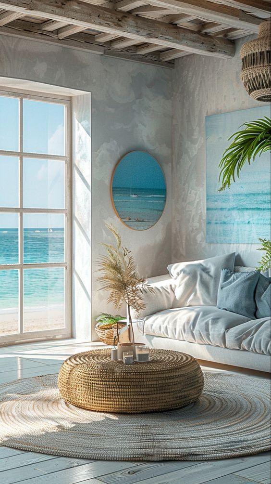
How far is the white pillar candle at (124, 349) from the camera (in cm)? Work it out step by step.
Edges: (117, 351), (135, 351)
True span: about 8.6 cm
Span in pixels = 135 - 117 = 18 px
Focal length: about 600 px
Depth = focal length * true span / span in pixels = 600 * 8.6 / 18 = 286.7 cm
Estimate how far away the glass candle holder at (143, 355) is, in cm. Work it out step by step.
Edges: (142, 346), (142, 362)
True span: about 7.6 cm
Span in pixels = 362 - 346 = 16 px
Depth = focal length * true span / span in pixels = 600 * 7.6 / 16 = 285.0 cm
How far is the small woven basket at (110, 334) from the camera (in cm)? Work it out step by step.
Edges: (94, 326), (125, 326)
True span: about 22.8 cm
Span in pixels = 125 - 94 = 31 px
Depth = focal length * true span / span in pixels = 600 * 22.8 / 31 = 441.3 cm
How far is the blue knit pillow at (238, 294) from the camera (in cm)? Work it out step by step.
Edges: (254, 271), (249, 318)
True span: about 31.0 cm
Span in pixels = sqrt((254 - 249)^2 + (318 - 271)^2) = 47 px
Depth = focal length * true span / span in pixels = 600 * 31.0 / 47 = 395.7 cm
